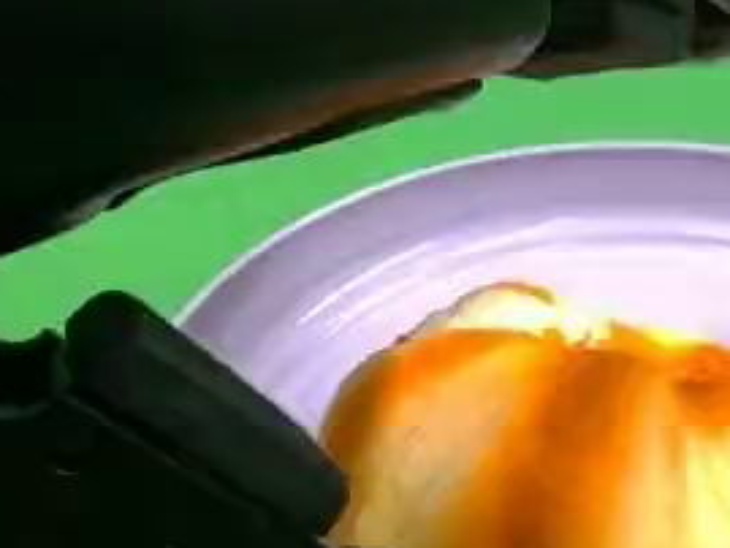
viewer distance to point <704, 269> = 27 centimetres.
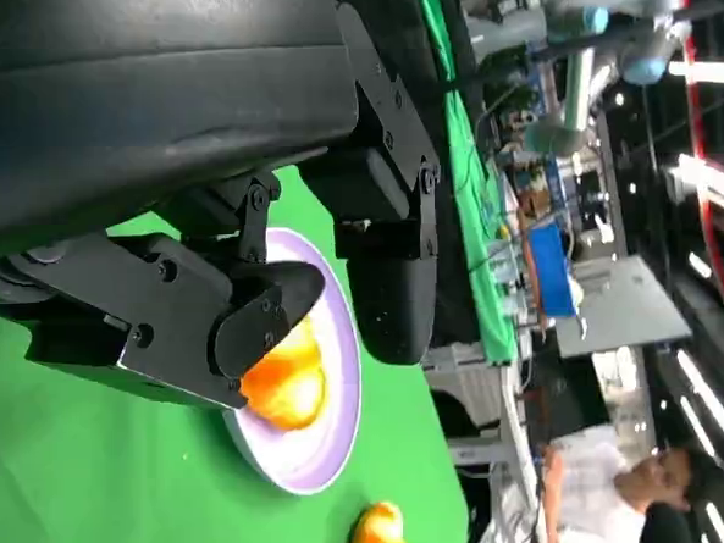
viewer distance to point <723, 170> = 542 centimetres.
